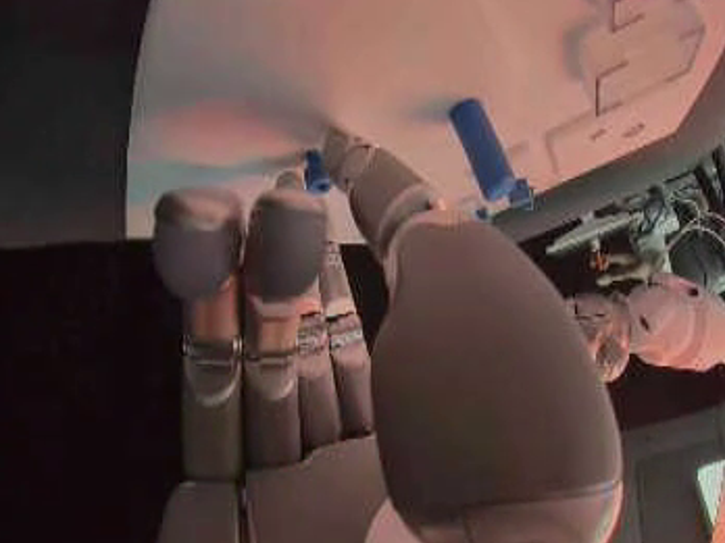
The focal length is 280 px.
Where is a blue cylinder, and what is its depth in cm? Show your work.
Location: (488, 159)
Opposite edges: (462, 103), (503, 196)
Apparent size = sqrt((503 - 462)**2 + (196 - 103)**2) = 102 px
Real size ~ 3.9 cm
Depth = focal length * real size / apparent size = 280 * 3.9 / 102 = 10.7 cm
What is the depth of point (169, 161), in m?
0.101
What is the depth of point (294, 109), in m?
0.105
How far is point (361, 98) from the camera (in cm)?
11.2
